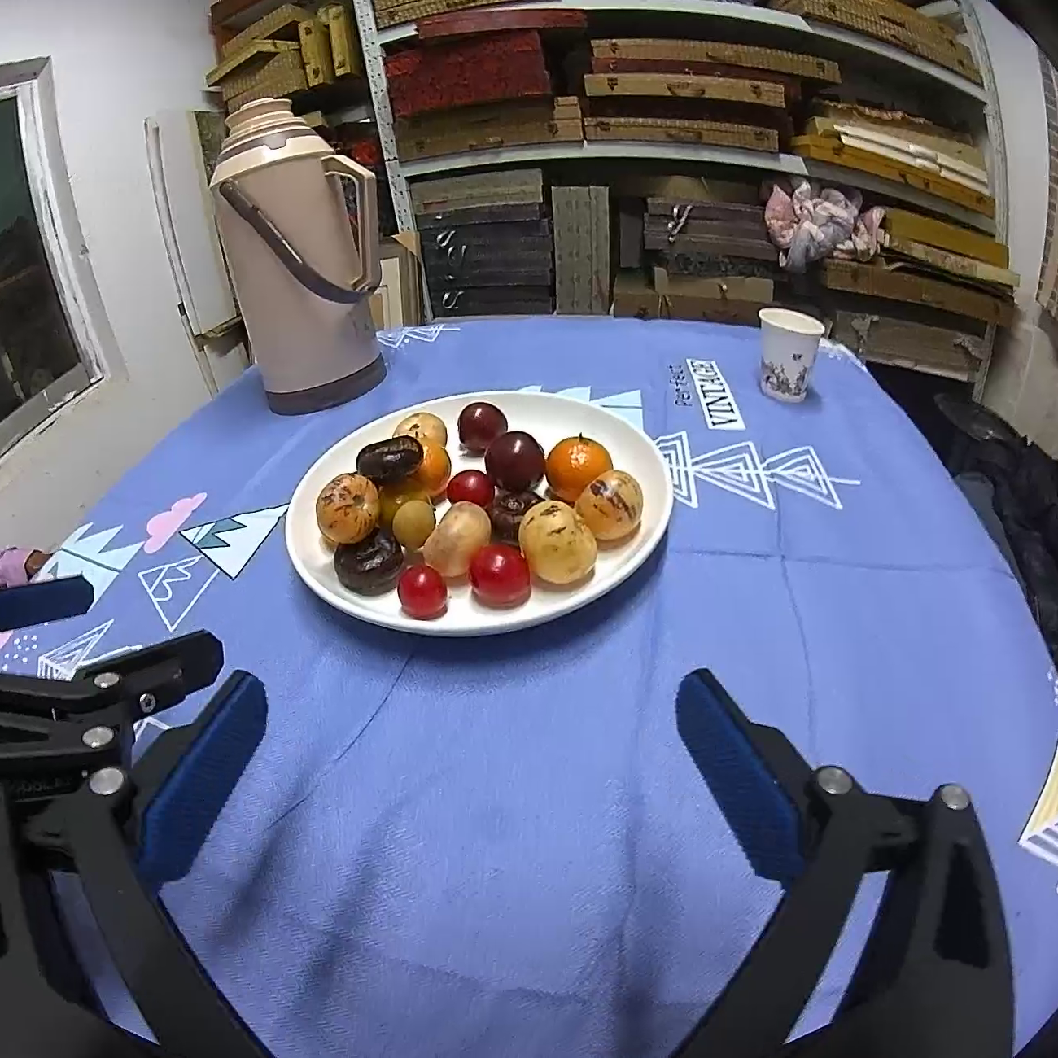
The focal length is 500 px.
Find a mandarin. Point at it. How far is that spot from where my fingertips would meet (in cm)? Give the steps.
Where the fingertips would meet: pixel (474, 674), depth: about 12.9 cm
Mandarin: pixel (577, 468), depth: about 31.6 cm
Ahead = object depth - fingertip depth = 31.6 - 12.9 = 18.7 cm
Right of the fingertips: about 6.8 cm
Down from the fingertips: about -8.1 cm
Distance = sqrt(ahead^2 + right^2 + down^2) = sqrt(18.7^2 + 6.8^2 + (-8.1)^2) = 21.5 cm
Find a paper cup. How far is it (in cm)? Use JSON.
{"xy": [790, 356], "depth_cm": 39.7}
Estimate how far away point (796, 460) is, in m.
0.350
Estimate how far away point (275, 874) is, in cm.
17.7
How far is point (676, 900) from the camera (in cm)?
14.9
